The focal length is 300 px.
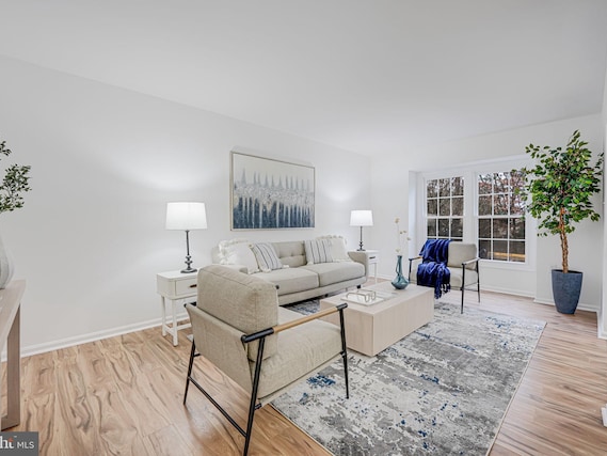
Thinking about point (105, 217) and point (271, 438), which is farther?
point (105, 217)

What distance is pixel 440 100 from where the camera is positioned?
11.2 feet

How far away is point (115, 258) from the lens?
3080 mm

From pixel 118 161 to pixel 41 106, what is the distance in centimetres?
72

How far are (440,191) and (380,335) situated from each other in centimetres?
393

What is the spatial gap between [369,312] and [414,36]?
2.17 m

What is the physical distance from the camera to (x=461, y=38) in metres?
2.26

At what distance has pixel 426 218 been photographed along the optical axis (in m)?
5.80

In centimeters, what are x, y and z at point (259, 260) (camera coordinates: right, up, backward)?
(-56, -41, -389)

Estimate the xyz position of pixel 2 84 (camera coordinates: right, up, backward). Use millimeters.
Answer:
(-2482, 1181, -2520)

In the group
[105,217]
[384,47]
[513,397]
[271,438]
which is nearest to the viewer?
[271,438]

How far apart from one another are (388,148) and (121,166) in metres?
4.41

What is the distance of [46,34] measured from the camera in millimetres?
2257

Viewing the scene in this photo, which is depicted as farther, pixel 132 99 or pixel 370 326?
pixel 132 99

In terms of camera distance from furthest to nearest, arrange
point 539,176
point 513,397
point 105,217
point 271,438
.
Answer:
1. point 539,176
2. point 105,217
3. point 513,397
4. point 271,438

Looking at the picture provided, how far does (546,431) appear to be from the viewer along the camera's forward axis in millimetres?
1657

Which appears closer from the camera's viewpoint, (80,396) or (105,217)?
(80,396)

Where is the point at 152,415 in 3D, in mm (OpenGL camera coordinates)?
(-905, -1123, -1818)

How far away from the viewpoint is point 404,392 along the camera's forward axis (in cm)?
203

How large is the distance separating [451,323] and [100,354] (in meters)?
3.46

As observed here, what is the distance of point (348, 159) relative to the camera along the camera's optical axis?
18.8ft

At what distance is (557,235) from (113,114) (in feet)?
18.4

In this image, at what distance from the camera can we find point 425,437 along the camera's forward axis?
5.30 feet
